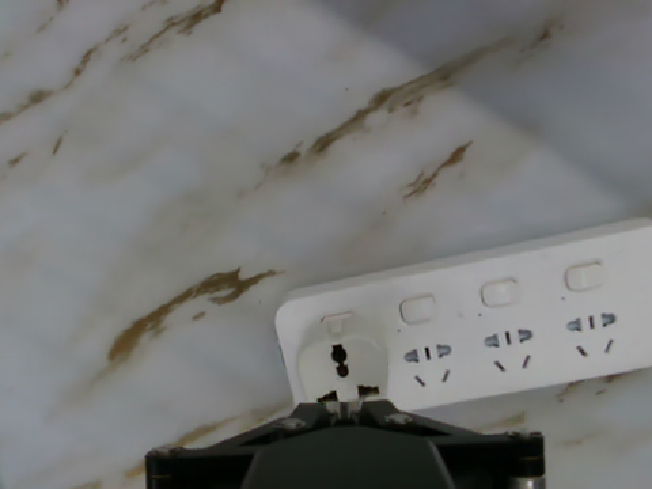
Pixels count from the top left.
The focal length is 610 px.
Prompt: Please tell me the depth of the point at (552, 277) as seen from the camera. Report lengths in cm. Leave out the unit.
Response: 30.5

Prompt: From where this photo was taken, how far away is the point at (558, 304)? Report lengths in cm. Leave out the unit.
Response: 30.8

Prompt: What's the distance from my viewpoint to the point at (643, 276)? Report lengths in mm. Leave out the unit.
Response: 302

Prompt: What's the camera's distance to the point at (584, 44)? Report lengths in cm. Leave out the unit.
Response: 31.1

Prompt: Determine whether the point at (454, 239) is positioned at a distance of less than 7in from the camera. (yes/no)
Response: no

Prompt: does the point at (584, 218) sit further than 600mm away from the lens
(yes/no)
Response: no

